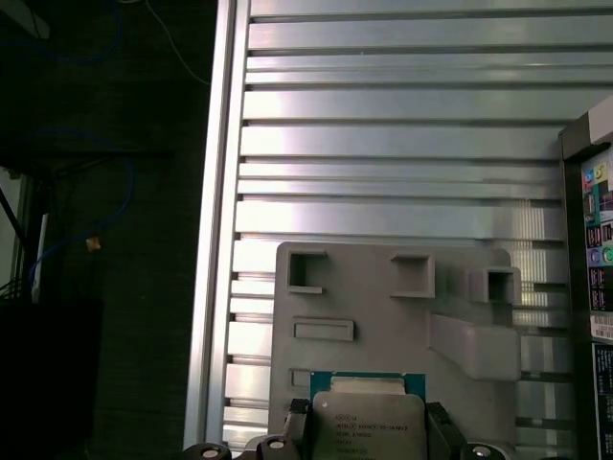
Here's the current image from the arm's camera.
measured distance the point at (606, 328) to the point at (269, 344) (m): 0.283
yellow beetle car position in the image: Not in frame.
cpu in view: Yes.
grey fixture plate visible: Yes.
